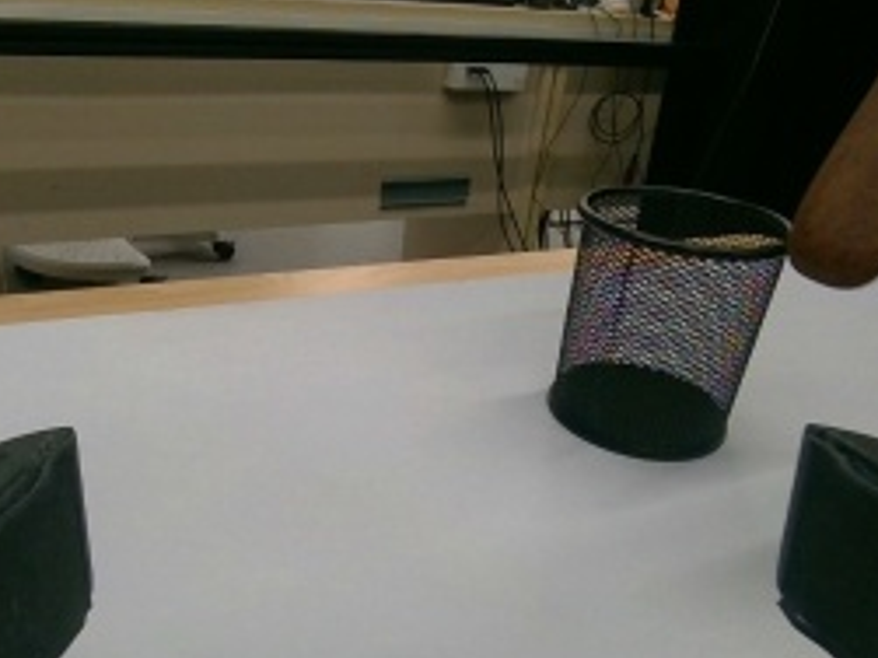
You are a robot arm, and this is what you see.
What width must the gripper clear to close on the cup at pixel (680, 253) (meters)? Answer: 0.076 metres or so.
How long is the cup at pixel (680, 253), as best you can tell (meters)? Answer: around 0.124 metres
